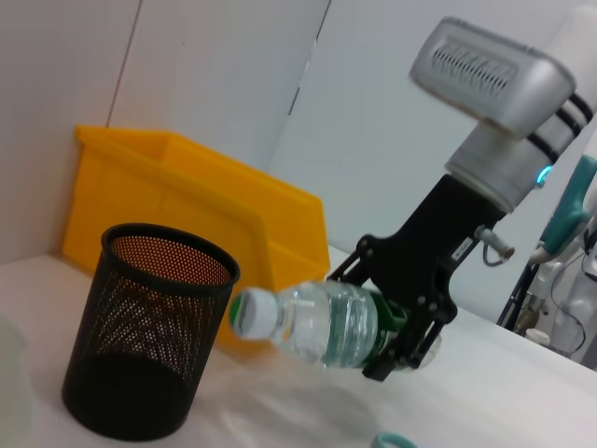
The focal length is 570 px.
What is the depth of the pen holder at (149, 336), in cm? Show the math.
True span ≈ 7.6 cm
Edge pixels: (82, 317), (210, 351)
Apparent span = sqrt((210 - 82)^2 + (351 - 317)^2) = 132 px
Depth = focal length * true span / apparent span = 570 * 7.6 / 132 = 32.8 cm
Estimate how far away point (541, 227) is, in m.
0.771
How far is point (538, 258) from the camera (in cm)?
149.3
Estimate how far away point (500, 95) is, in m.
0.327
